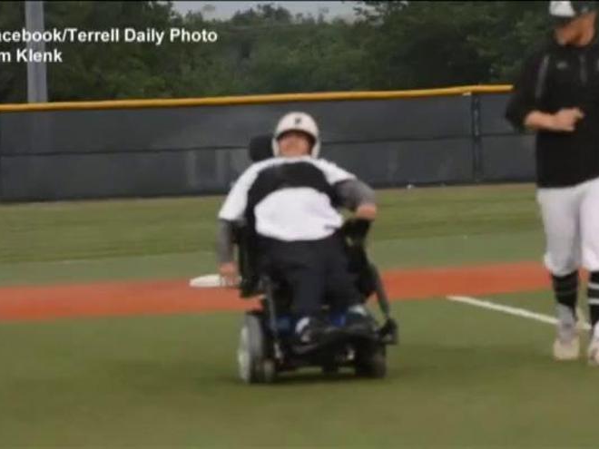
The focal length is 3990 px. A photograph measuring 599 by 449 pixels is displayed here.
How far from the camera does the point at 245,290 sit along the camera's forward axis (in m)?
18.8

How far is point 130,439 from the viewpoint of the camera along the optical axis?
15156mm

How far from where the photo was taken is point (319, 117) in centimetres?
5631

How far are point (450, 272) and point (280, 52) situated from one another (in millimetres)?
13084

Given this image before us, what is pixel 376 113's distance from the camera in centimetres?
5616

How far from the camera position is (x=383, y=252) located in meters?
34.6

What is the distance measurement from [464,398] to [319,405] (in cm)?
62

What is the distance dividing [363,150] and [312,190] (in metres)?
38.3

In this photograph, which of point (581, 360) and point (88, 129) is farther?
point (88, 129)

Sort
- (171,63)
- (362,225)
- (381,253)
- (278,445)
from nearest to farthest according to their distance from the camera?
(278,445) → (362,225) → (381,253) → (171,63)

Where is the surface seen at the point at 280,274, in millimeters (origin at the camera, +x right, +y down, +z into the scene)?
(-85, 228, 18281)

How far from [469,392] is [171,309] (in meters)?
8.56

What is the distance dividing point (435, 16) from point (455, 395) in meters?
1.77

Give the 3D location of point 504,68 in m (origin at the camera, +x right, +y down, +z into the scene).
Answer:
(2.04, -1.55, 39.78)

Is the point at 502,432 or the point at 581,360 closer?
the point at 502,432

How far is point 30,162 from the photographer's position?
182 feet

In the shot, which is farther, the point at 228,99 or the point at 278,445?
the point at 228,99

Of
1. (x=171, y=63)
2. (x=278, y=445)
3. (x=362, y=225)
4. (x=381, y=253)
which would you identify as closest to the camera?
(x=278, y=445)

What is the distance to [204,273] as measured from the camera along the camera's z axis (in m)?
31.5

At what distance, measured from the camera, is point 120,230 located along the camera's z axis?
144 ft

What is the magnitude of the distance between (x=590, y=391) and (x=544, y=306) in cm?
770

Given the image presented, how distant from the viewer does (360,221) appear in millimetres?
18375

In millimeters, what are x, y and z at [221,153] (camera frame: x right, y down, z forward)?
(-1103, -1006, 56749)
